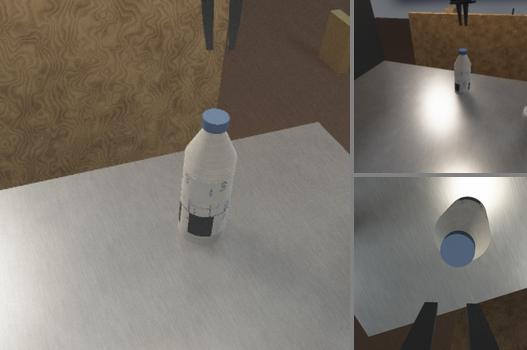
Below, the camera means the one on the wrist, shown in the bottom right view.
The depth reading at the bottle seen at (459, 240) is 18.8 centimetres.
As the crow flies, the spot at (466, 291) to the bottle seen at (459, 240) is 22.8 centimetres.
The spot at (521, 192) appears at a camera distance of 32.9 centimetres.
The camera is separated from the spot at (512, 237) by 35.5 centimetres.
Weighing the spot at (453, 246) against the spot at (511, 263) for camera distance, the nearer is the spot at (453, 246).
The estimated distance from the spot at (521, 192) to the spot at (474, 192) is 7.0 centimetres.
